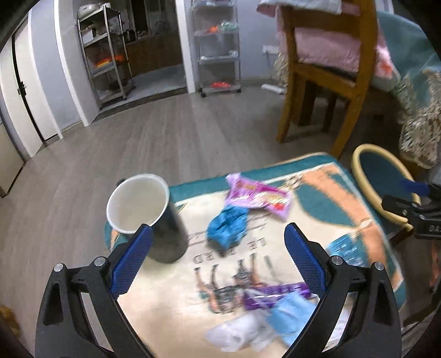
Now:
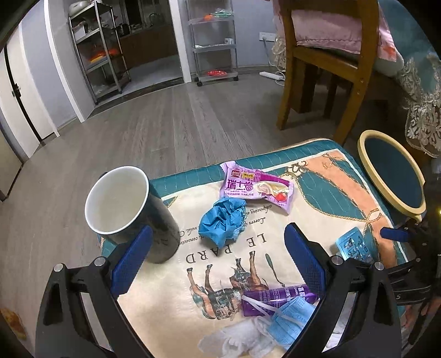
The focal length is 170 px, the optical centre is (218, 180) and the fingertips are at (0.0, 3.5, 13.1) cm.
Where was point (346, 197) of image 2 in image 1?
[338, 207]
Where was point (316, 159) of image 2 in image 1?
[312, 172]
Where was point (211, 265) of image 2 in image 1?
[217, 264]
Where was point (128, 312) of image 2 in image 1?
[133, 310]
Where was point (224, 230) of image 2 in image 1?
[229, 233]
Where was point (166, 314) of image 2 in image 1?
[173, 310]
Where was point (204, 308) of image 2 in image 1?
[210, 303]
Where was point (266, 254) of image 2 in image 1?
[266, 256]
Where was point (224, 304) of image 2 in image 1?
[228, 300]
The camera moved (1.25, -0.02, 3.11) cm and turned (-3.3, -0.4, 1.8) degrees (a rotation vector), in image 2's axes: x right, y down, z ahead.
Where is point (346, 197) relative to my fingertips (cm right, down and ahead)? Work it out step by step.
Match in image 1: (338, 207)
Lens distortion: too large to triangulate
Estimated depth ≈ 23.7 cm
Right of the camera ≈ 22.6 cm
Down from the camera ≈ 3.0 cm
From the fingertips = (right, down, depth) - fingertips = (22.6, 3.0, 23.7) - (0.0, 3.5, 13.1) = (22.6, -0.5, 10.6) cm
Would closing now pinch that exact spot? no
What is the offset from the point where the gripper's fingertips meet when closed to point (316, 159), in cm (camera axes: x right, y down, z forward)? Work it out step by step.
Match in image 1: (312, 172)
Lens distortion: too large to triangulate
Estimated depth ≈ 29.4 cm
Right of the camera ≈ 19.3 cm
Down from the camera ≈ -4.2 cm
From the fingertips = (right, down, depth) - fingertips = (19.3, -4.2, 29.4) - (0.0, 3.5, 13.1) = (19.3, -7.7, 16.3) cm
Would closing now pinch that exact spot? no
